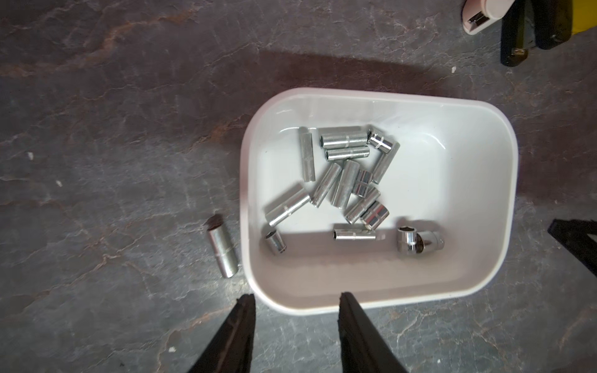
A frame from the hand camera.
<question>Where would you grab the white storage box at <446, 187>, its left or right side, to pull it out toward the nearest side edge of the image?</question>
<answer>Right.</answer>
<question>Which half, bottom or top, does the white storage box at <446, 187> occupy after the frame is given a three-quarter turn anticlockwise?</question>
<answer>Bottom.</answer>
